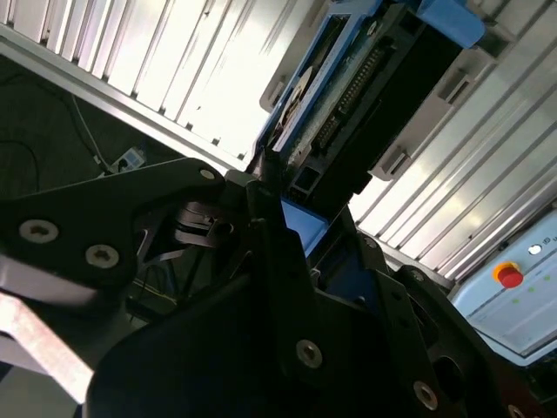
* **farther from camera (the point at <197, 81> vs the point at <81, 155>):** The point at <81, 155>
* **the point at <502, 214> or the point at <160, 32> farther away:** The point at <502, 214>
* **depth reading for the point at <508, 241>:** 500 mm
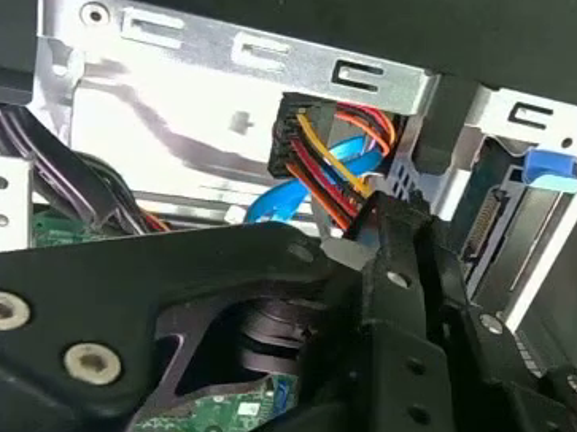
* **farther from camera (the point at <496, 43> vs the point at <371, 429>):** The point at <496, 43>
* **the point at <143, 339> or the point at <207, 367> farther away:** The point at <207, 367>
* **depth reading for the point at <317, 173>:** 178 mm
